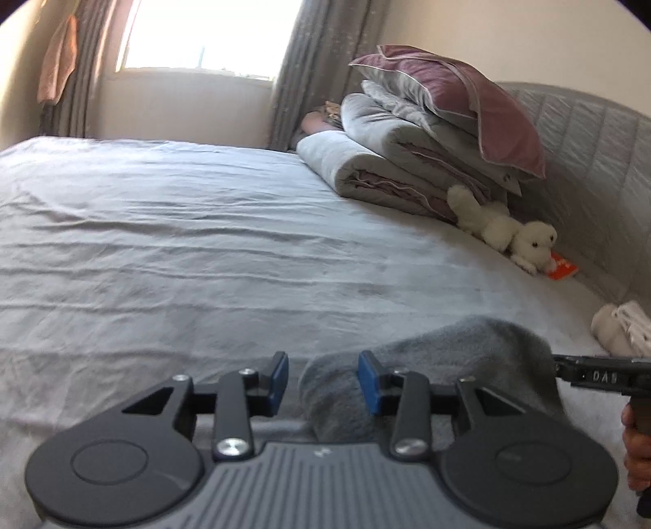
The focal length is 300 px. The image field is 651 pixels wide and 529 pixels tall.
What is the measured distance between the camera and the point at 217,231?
374 millimetres

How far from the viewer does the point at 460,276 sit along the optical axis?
1.448 feet

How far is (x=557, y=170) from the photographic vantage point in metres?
0.717

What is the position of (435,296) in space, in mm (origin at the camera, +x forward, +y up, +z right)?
(362, -12, 142)

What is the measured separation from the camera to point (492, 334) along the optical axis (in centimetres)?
18.9

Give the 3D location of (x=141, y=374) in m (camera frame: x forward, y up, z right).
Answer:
(0.160, -0.054, -0.112)

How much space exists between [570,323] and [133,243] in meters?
0.669

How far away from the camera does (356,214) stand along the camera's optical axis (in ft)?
1.981

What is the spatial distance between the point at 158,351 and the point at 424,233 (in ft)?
1.773

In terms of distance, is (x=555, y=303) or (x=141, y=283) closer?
(x=141, y=283)

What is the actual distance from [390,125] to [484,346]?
0.652 meters

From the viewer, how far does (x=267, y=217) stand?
0.459m

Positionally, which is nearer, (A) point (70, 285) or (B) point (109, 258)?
(A) point (70, 285)

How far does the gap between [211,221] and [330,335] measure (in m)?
0.257

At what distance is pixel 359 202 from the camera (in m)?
0.694

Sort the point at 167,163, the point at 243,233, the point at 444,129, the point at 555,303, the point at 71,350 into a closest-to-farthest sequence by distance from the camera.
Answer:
the point at 71,350, the point at 243,233, the point at 555,303, the point at 444,129, the point at 167,163

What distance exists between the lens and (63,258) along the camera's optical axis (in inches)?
9.24

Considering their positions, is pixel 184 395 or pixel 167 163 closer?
pixel 184 395

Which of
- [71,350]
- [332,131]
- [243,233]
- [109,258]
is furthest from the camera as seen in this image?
[332,131]

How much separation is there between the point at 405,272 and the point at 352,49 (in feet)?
7.778

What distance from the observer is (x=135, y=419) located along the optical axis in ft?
0.201

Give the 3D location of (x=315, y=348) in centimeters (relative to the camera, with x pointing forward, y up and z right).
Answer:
(22.7, -4.7, -0.4)

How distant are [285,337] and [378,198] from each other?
589mm
